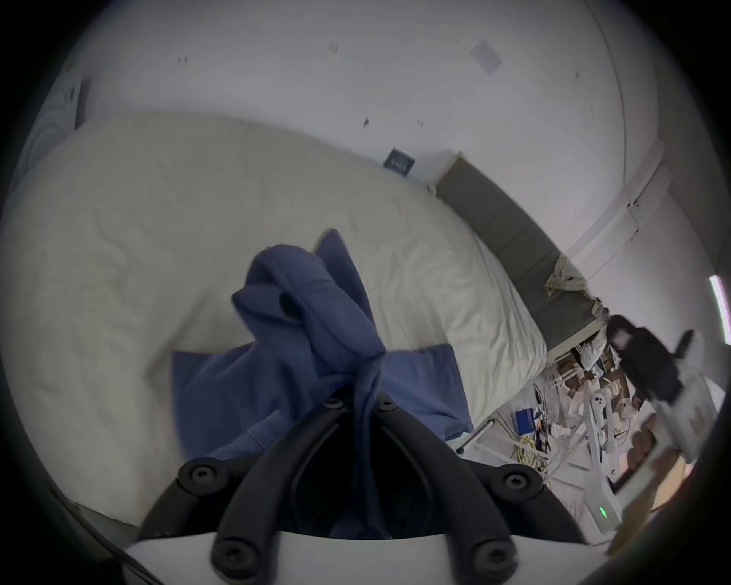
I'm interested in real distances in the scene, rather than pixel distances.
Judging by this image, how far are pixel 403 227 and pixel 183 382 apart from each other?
23.90 inches

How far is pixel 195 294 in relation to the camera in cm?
20.8

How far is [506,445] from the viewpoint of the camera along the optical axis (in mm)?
977

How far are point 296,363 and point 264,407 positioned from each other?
0.100 metres

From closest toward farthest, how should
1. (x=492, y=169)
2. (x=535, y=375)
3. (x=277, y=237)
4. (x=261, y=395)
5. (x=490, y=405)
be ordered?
(x=261, y=395)
(x=277, y=237)
(x=490, y=405)
(x=535, y=375)
(x=492, y=169)

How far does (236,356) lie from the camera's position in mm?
193

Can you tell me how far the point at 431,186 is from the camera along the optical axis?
120.1 centimetres

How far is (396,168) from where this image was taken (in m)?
1.161

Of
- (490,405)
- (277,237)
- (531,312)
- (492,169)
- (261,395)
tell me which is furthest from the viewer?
(492,169)

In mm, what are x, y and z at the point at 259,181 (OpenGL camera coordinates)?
(-234, 247, -399)

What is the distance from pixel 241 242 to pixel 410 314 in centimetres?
31.7

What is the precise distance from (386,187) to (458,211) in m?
0.502

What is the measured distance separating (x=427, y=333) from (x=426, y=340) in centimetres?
1.8

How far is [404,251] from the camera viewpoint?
0.527 m

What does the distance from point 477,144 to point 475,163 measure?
154 millimetres

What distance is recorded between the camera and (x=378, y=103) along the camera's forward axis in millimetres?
803

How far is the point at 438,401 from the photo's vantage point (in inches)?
11.02

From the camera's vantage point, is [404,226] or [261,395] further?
[404,226]

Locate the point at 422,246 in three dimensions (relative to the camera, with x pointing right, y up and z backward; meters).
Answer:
(0.163, 0.135, -0.599)

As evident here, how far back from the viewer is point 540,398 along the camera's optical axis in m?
1.512

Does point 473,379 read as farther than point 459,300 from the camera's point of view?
No

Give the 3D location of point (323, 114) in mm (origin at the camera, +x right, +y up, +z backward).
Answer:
(-202, 853, -791)

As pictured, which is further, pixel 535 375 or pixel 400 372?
pixel 535 375
